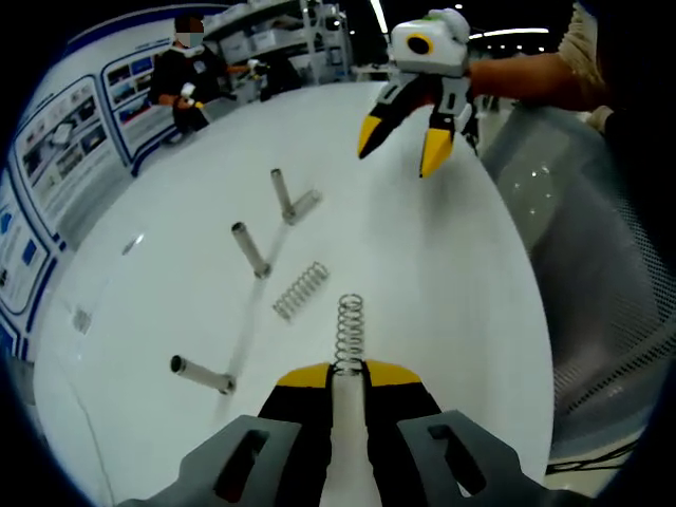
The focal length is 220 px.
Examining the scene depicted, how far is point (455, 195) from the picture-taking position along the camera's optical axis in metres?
0.24

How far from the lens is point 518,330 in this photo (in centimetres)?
13.3

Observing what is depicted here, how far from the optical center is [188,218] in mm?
287

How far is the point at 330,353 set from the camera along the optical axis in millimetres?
148

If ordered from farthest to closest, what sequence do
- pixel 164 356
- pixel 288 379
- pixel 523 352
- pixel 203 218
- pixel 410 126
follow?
1. pixel 410 126
2. pixel 203 218
3. pixel 164 356
4. pixel 523 352
5. pixel 288 379

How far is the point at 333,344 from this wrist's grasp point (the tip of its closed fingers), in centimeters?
3.8

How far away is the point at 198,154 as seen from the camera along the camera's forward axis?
0.53 m

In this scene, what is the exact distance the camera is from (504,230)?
0.656 ft

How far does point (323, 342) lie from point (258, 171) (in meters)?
0.31

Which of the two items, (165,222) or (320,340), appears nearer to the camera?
(320,340)

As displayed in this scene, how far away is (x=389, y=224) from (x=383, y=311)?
9.6cm

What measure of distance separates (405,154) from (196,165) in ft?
1.63

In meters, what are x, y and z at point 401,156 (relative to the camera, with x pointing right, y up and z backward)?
(0.095, 0.161, -0.321)

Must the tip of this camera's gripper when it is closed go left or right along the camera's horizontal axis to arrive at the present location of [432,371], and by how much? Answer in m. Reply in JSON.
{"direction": "right", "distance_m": 0.058}

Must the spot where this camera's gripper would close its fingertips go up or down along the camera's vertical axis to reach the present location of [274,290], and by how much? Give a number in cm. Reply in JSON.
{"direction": "up", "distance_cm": 3.1}

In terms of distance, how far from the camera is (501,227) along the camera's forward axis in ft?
0.67

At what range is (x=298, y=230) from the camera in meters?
0.23

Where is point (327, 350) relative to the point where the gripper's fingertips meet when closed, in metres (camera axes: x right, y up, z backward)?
(-0.013, -0.006, -0.034)

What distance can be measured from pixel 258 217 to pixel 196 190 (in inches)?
8.23

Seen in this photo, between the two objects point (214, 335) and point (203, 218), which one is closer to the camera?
point (214, 335)

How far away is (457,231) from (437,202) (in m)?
0.05

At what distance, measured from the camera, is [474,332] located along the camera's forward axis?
142 mm

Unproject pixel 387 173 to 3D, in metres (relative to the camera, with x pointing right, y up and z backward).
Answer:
(0.062, 0.116, -0.288)

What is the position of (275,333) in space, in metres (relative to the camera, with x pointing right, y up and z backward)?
(-0.051, -0.058, -0.162)

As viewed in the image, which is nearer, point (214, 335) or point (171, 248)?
point (214, 335)

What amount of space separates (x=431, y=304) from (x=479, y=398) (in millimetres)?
83

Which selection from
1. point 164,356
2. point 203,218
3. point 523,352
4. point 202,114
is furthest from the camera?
point 202,114
